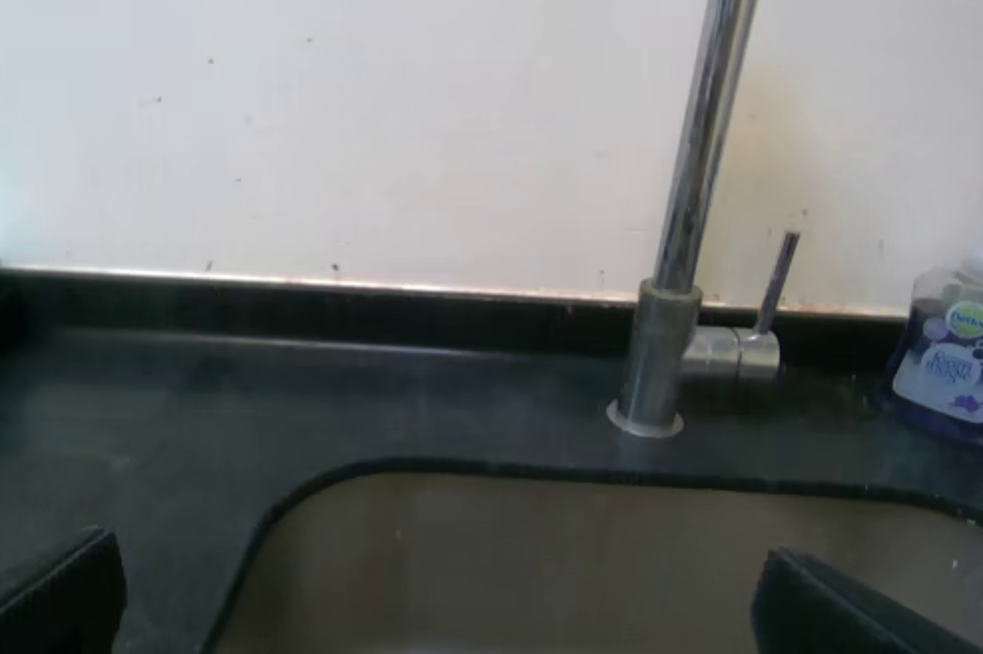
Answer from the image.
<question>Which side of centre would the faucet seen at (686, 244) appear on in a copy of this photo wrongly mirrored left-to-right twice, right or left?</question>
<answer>Right.</answer>
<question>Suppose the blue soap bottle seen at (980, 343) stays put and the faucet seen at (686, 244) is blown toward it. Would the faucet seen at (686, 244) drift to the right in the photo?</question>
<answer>Yes.</answer>
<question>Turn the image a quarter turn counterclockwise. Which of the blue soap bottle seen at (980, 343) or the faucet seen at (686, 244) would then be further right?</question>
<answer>The blue soap bottle.</answer>
